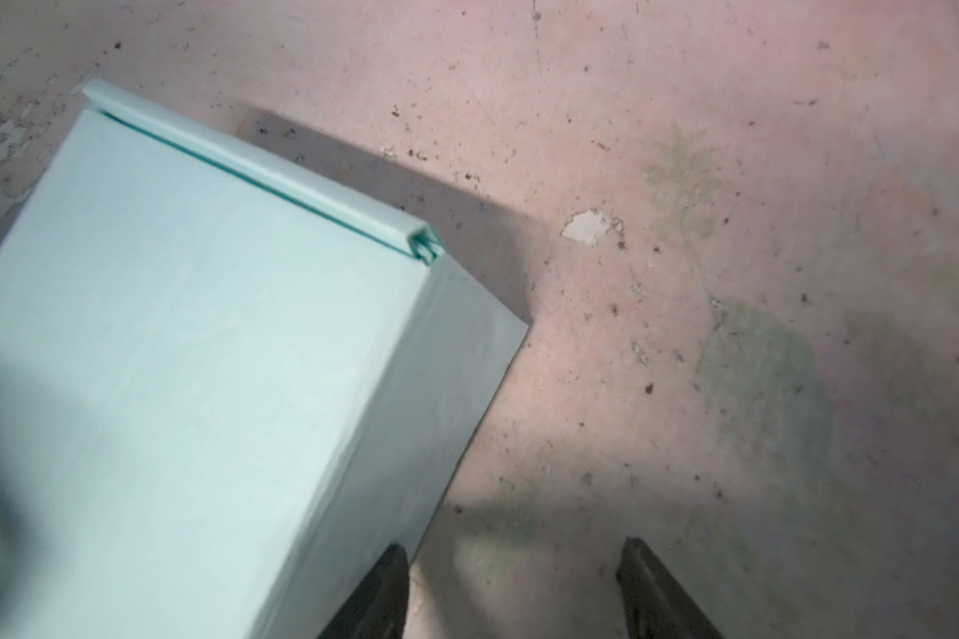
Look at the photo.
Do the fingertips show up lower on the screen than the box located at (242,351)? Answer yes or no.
Yes
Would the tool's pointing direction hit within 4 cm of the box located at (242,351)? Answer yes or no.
No
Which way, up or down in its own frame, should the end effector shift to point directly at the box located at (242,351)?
Up
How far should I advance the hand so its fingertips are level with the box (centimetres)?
1.0 cm
